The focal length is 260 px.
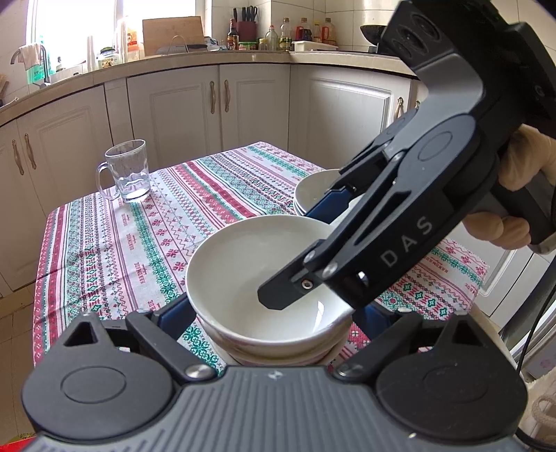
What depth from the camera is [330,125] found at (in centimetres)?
103.6

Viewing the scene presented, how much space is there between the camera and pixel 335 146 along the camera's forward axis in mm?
1056

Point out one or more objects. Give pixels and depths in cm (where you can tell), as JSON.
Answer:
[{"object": "glass mug", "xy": [127, 170]}, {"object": "white bowl", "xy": [249, 264], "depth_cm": 19.2}, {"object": "patterned tablecloth", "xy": [114, 243], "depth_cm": 32.8}]

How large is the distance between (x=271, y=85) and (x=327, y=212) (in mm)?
1112

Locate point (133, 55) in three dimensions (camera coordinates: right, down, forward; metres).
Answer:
(-0.736, -0.929, 0.955)

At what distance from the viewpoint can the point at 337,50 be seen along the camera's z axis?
3.975 feet

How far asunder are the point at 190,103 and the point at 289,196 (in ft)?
2.497

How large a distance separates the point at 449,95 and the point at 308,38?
151.7 cm

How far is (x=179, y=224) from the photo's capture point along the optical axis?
366mm

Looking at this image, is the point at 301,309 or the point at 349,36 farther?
the point at 349,36

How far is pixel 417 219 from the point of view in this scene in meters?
0.070

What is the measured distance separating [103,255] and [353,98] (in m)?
0.961

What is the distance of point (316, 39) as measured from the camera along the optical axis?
1.209m

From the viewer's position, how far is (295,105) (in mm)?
1152

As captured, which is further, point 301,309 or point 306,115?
point 306,115

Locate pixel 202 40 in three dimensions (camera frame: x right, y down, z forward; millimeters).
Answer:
(-406, -1080, 1105)

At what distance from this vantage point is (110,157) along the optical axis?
0.357m

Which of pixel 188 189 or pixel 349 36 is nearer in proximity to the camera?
pixel 188 189
